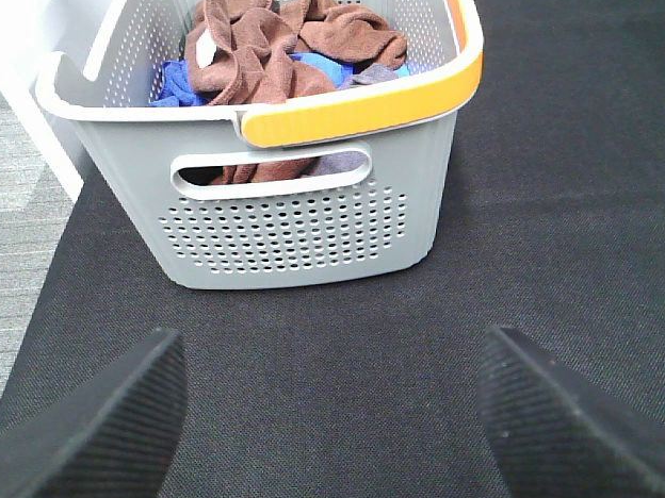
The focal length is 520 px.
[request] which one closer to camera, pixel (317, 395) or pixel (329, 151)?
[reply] pixel (329, 151)
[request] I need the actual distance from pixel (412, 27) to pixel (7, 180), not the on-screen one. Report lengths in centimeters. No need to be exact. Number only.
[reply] 138
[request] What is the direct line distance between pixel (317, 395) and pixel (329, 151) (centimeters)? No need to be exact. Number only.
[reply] 17
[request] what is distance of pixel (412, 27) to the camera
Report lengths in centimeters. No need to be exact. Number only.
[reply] 50
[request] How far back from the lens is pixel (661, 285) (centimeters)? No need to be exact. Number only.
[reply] 40
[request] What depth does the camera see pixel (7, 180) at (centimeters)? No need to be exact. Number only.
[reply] 147
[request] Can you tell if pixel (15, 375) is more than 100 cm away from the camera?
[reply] nope
